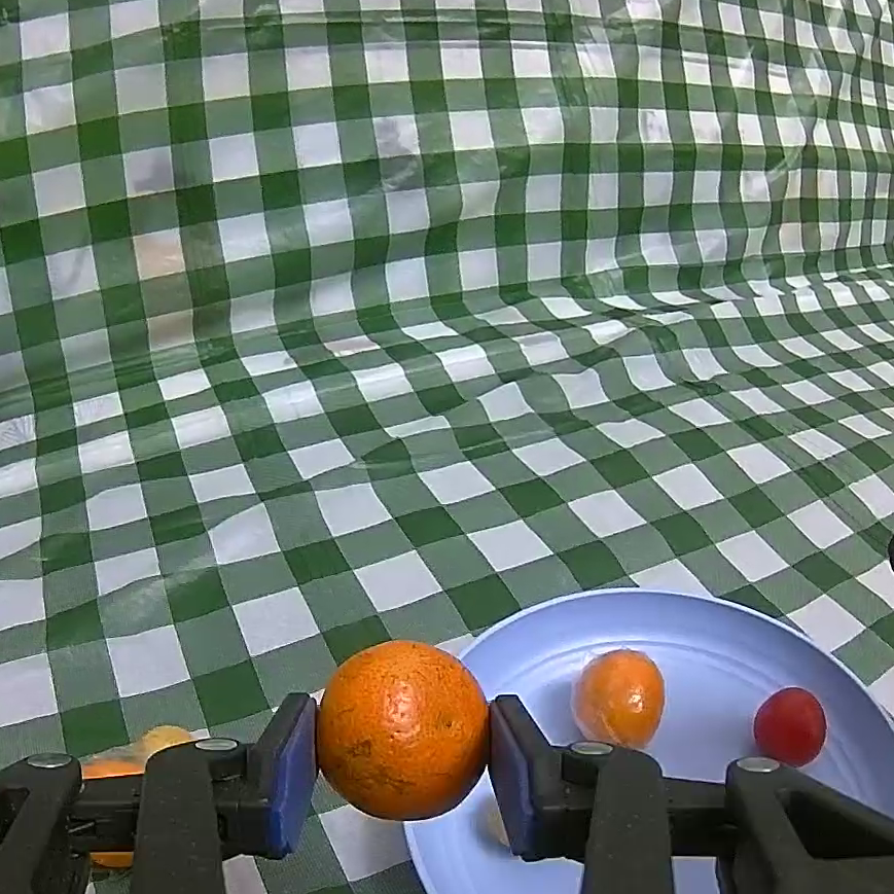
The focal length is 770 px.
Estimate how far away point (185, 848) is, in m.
0.074
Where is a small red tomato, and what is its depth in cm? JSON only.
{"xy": [790, 724], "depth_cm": 26.9}
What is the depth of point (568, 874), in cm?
24.6
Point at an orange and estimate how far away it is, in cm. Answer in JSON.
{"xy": [402, 729], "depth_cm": 13.9}
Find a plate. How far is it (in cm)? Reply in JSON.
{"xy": [722, 655], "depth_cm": 31.8}
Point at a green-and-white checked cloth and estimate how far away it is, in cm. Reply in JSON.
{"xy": [162, 284], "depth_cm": 49.7}
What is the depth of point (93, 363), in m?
0.497
